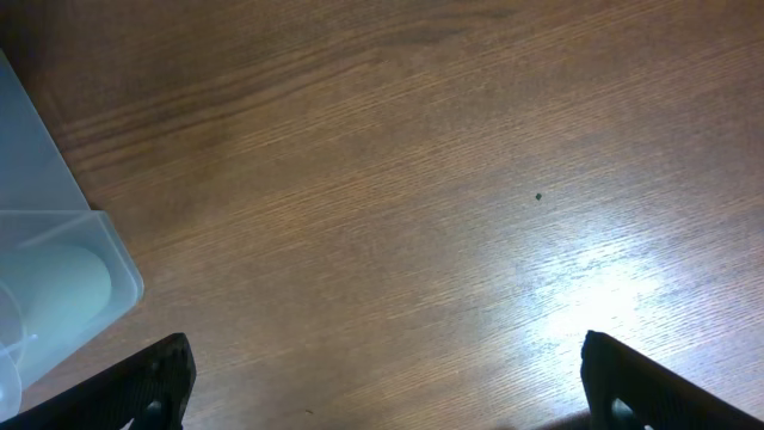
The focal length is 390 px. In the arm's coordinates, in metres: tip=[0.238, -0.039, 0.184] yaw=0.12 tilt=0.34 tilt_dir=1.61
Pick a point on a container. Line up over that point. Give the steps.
Container: pixel (69, 276)
Where the gripper would land: (373, 237)
Error right in the image ≈ -0.213 m
Error up in the image ≈ -0.026 m
Image right, in the arm's axes = (cos(yaw), sin(yaw)) = (cos(0.12), sin(0.12)) = (0.993, 0.120)
Image up, in the arm's axes = (-sin(yaw), cos(yaw)) = (-0.120, 0.993)
Move = error right × image right + error up × image up = -0.213 × (0.993, 0.120) + (-0.026) × (-0.120, 0.993) = (-0.208, -0.051) m
Goal = tip + move = (0.238, -0.039) + (-0.208, -0.051) = (0.030, -0.090) m
Length of the move = √((-0.208)² + (-0.051)²) = 0.214 m
Lined up to begin with (within 0.02 m)? 0.214 ≥ 0.02, so no
